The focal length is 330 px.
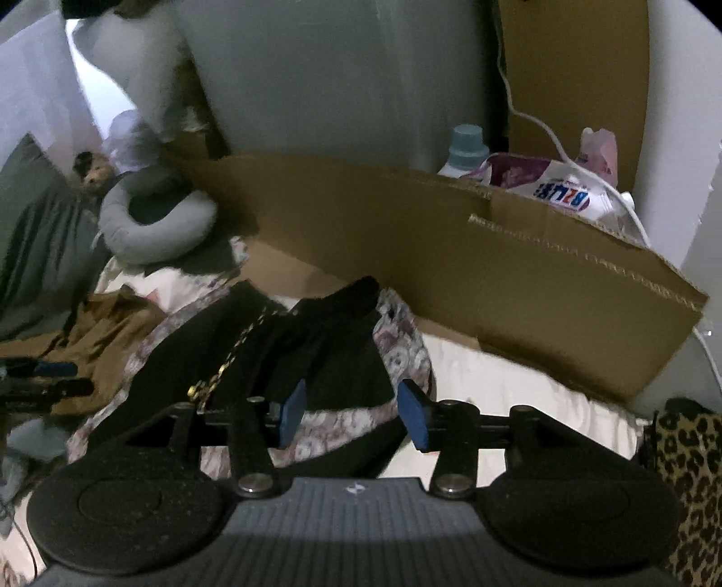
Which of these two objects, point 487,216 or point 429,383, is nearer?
point 487,216

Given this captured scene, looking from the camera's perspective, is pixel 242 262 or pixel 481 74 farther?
pixel 242 262

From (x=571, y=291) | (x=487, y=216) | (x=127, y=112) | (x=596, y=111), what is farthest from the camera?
(x=127, y=112)

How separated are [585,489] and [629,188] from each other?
598 mm

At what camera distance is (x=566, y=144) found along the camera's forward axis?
424 mm

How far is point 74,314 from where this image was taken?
0.583 m

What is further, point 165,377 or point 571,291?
point 165,377

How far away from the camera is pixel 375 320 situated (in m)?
0.419

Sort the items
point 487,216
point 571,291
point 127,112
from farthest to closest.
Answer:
point 127,112, point 487,216, point 571,291

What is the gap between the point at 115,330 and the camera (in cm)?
52.6

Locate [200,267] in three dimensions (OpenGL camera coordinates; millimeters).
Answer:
(-319, 78, -631)

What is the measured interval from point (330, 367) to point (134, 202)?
23.87 inches

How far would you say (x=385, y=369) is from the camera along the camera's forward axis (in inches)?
15.27

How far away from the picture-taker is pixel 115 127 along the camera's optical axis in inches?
20.55

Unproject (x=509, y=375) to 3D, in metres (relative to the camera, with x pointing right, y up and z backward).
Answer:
(0.179, -0.080, -0.363)

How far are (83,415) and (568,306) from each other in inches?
29.04

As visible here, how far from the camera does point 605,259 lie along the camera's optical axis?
223mm

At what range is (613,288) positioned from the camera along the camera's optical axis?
0.214 meters

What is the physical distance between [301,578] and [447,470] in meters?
0.036

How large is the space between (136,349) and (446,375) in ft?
1.697

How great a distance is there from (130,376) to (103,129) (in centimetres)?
65.2

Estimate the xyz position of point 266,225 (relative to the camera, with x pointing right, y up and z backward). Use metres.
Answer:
(-0.181, 0.163, -0.647)

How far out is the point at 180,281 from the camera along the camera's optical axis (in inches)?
22.93
